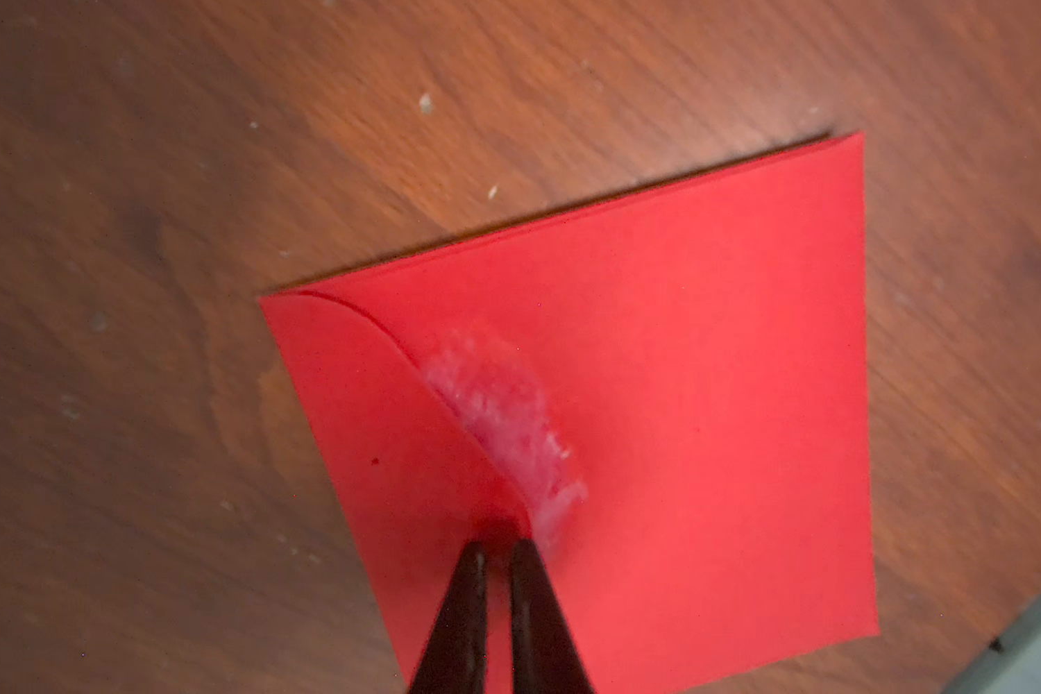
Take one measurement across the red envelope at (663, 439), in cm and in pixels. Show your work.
Physical size ~ 10.9 cm
Opposite edges: (350, 527), (865, 383)
Size in the image = sqrt((865 - 350)**2 + (527 - 383)**2) = 535 px
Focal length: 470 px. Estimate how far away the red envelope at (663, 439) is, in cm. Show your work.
Distance = focal length * physical size / size in the image = 470 * 10.9 / 535 = 9.6 cm
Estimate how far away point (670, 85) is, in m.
0.08
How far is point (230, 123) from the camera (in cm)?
7.9
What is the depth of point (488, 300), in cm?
8.7
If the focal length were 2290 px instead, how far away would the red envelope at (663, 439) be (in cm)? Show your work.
Distance = focal length * physical size / size in the image = 2290 * 10.9 / 535 = 46.7 cm
